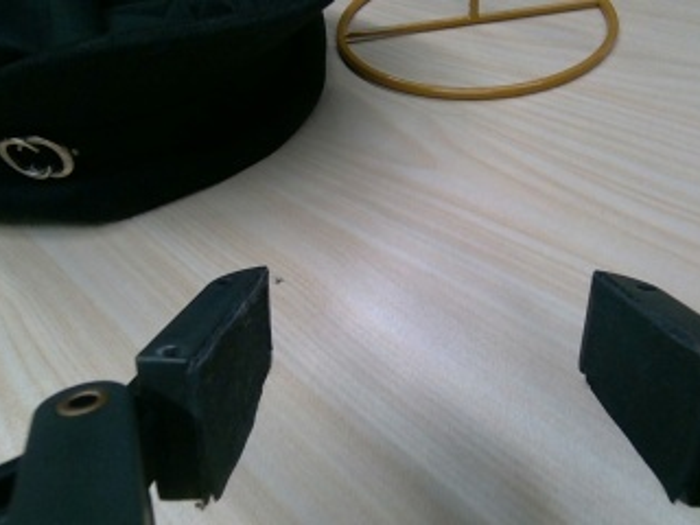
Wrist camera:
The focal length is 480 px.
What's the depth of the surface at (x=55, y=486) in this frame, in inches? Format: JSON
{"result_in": 2.0}
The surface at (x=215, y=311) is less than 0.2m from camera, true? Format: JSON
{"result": true}
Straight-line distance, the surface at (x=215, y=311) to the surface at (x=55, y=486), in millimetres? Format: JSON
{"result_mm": 35}
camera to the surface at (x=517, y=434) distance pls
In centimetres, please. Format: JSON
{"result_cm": 12.8}
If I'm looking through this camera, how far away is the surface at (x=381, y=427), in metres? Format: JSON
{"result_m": 0.135}
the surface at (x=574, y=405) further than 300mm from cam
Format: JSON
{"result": false}
